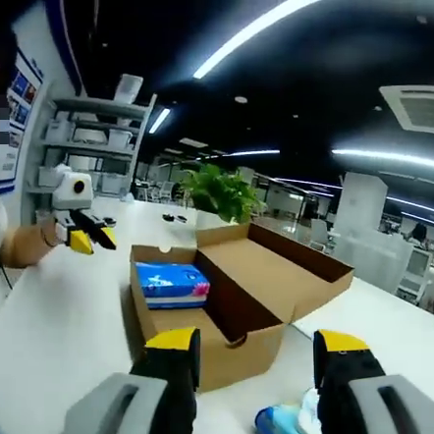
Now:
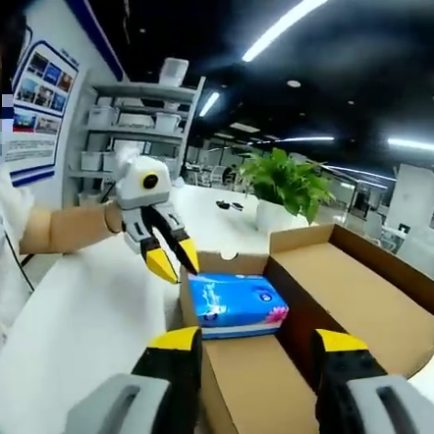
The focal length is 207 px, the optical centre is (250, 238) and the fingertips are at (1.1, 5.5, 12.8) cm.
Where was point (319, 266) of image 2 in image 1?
[239, 256]
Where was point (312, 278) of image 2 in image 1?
[232, 264]
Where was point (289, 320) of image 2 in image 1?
[212, 295]
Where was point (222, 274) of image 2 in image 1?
[160, 263]
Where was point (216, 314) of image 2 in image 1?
[154, 288]
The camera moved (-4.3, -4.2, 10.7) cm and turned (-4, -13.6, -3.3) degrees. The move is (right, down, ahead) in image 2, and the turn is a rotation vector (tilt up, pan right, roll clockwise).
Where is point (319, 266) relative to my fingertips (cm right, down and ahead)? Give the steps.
In image 1: (239, 256)
Lens distortion: too large to triangulate
Depth by eye ≈ 32.8 cm
Right of the camera ≈ 11.5 cm
Down from the camera ≈ 4.7 cm
From the fingertips = (right, down, depth) − fingertips = (11.5, 4.7, 32.8) − (1.1, 5.5, 12.8) = (10.4, -0.8, 20.0) cm
Between the fingers? no
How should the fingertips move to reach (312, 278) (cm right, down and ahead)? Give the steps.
In image 1: (232, 264)
Lens distortion: too large to triangulate
Depth by eye ≈ 29.8 cm
Right of the camera ≈ 9.4 cm
Down from the camera ≈ 6.1 cm
From the fingertips = (right, down, depth) − fingertips = (9.4, 6.1, 29.8) − (1.1, 5.5, 12.8) = (8.3, 0.6, 17.0) cm
Between the fingers? no
